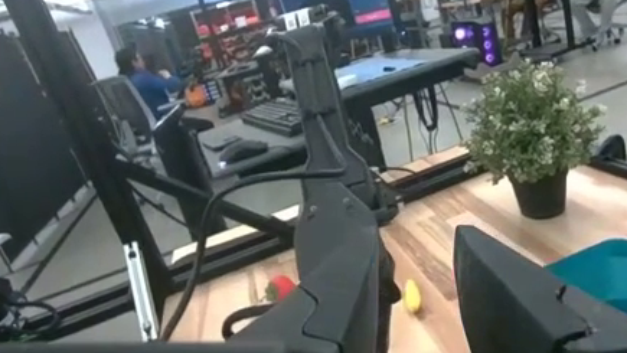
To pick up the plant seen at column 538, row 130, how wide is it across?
0.160 m
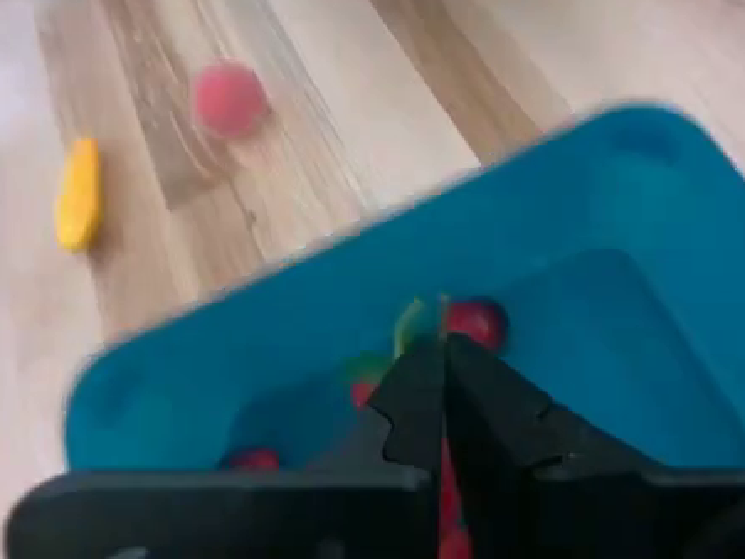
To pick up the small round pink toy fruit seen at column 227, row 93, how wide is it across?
0.032 m
